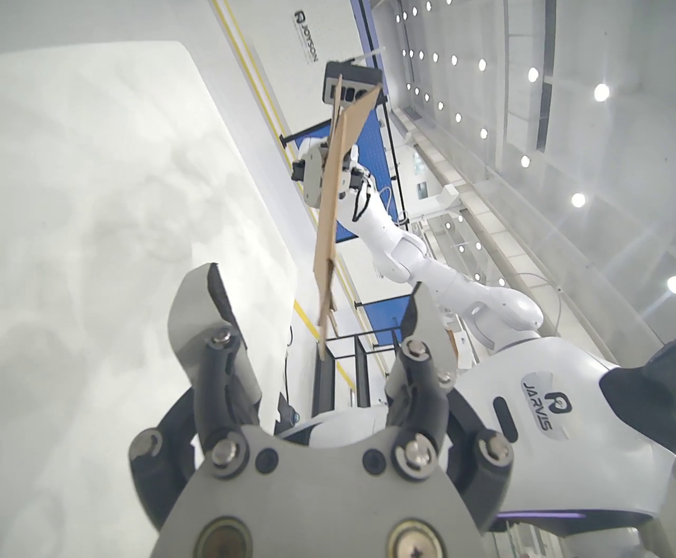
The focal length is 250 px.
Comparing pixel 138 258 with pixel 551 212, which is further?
pixel 551 212

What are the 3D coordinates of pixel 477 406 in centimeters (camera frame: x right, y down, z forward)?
(26.9, 21.5, 43.0)

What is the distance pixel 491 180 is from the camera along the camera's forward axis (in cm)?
467.9

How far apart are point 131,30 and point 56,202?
62.77 inches

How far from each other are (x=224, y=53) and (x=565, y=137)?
4.164 meters

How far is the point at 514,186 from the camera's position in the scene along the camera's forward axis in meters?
4.270

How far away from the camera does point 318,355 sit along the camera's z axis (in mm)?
2422

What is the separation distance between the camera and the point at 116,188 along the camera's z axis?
0.895 feet

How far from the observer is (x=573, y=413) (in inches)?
13.02

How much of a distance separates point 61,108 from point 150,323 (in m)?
0.235

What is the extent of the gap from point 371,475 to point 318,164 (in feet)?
0.965

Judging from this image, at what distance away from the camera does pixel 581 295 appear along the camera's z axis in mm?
3477

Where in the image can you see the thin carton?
[330,210]

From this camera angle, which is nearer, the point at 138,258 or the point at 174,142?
the point at 138,258

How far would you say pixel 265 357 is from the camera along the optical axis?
0.512m

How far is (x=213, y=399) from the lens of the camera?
0.069 metres

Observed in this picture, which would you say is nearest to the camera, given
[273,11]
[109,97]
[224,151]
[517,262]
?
[109,97]

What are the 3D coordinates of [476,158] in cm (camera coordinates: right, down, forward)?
(305.1, -248.6, 488.3)
